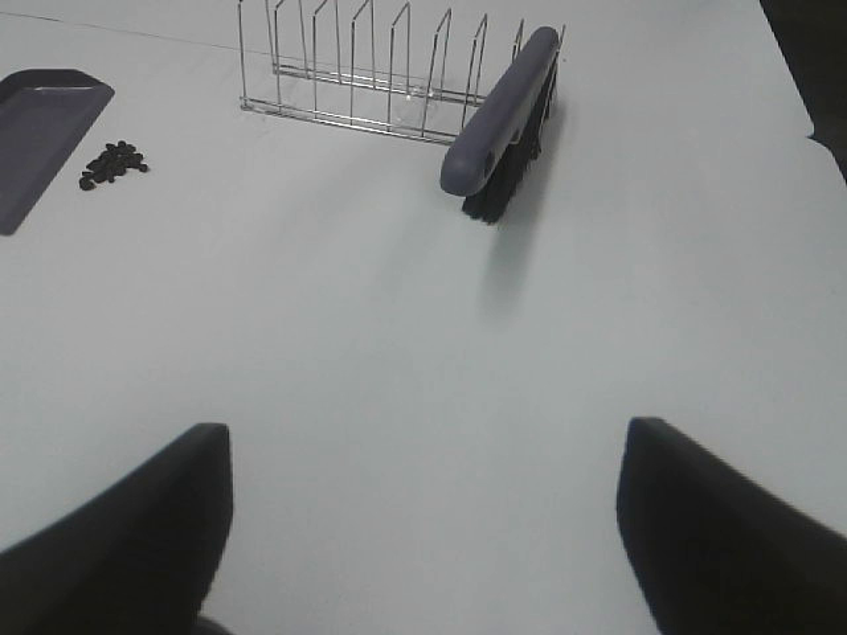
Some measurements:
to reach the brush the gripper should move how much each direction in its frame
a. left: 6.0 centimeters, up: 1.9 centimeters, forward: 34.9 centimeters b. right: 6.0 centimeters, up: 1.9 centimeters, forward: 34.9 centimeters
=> b
